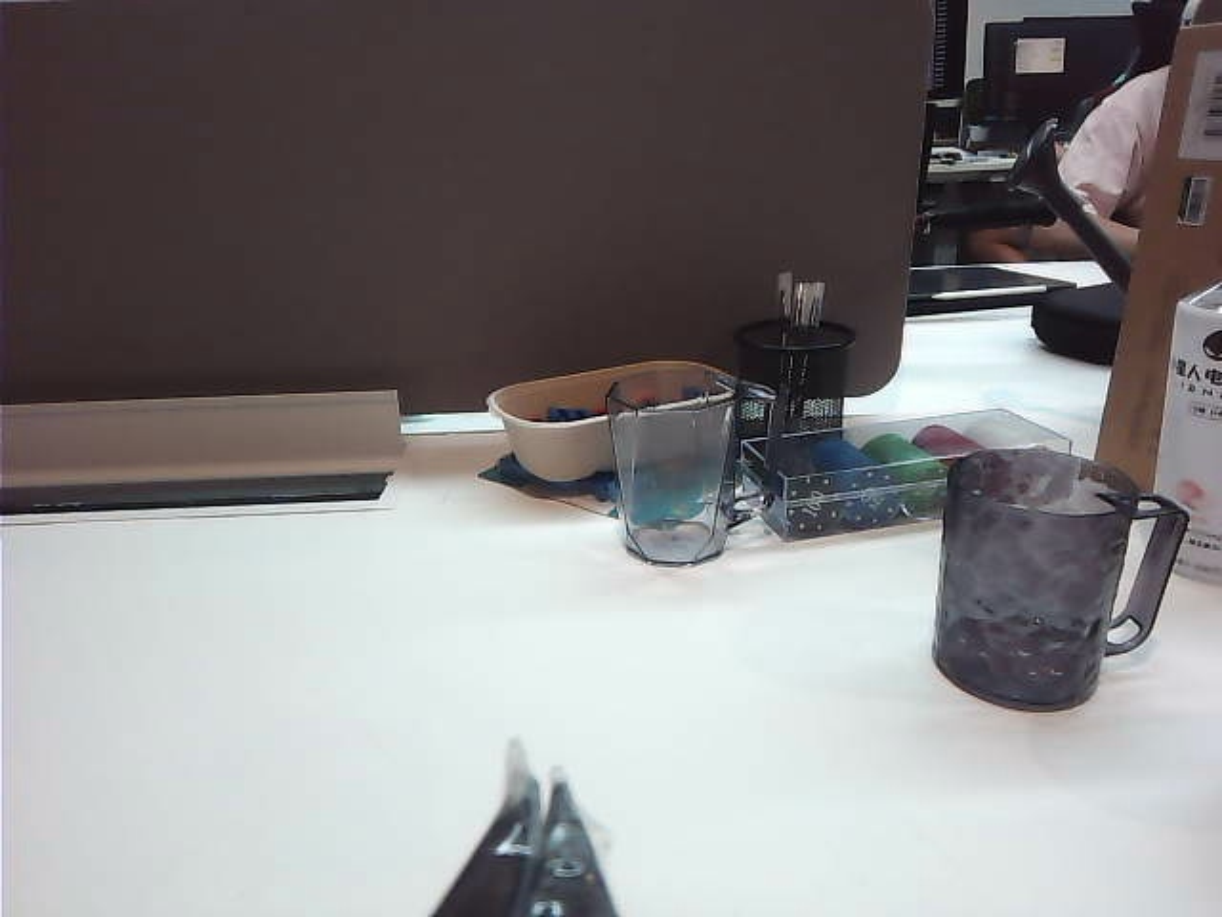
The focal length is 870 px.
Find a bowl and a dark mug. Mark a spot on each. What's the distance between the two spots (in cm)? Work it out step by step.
Bowl: pixel (575, 423), depth ≈ 58.3 cm
Dark mug: pixel (1030, 575), depth ≈ 36.9 cm
Gap across the image ≈ 21.6 cm
Depth gap = 58.3 − 36.9 = 21.4 cm
Total distance = √(gap across the image² + depth gap²) = √(21.6² + 21.4²) = 30.4 cm
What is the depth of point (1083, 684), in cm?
38.8
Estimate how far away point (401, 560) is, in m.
0.538
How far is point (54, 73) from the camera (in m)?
0.619
